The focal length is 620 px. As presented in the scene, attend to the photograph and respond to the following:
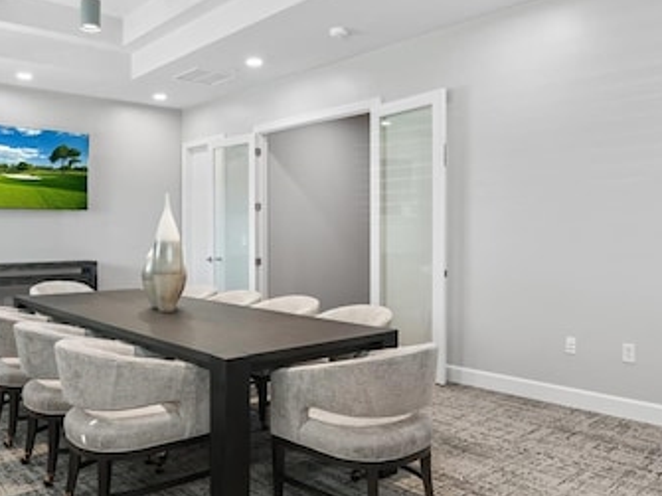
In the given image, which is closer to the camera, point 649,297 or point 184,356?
point 184,356

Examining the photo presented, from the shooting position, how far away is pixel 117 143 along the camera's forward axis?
298 inches

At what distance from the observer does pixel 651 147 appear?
3.98 m

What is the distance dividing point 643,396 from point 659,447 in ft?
1.74

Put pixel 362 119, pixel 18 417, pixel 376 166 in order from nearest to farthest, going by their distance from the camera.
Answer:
pixel 18 417, pixel 376 166, pixel 362 119

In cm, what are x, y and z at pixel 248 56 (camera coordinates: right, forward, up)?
(-77, 565, 177)

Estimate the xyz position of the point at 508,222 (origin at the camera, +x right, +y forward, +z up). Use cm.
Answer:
(133, 472, 20)

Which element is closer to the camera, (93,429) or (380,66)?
(93,429)

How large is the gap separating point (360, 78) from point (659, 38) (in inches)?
99.6

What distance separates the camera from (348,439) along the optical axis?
2449 millimetres

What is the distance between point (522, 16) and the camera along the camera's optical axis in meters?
4.59

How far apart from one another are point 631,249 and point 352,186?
13.4ft

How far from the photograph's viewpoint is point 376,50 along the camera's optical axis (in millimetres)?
5564

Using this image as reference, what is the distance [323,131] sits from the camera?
25.1ft

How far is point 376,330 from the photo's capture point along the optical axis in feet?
10.1

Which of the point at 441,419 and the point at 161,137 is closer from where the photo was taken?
the point at 441,419

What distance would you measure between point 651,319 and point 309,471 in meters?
2.39

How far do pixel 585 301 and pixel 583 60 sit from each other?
1647 mm

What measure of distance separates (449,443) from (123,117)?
585 centimetres

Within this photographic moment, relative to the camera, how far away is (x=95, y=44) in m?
5.94

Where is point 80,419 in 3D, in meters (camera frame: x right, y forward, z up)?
(-1.05, 2.57, -0.72)

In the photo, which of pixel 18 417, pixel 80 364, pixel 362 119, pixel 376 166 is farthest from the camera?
pixel 362 119

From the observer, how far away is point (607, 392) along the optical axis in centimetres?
422
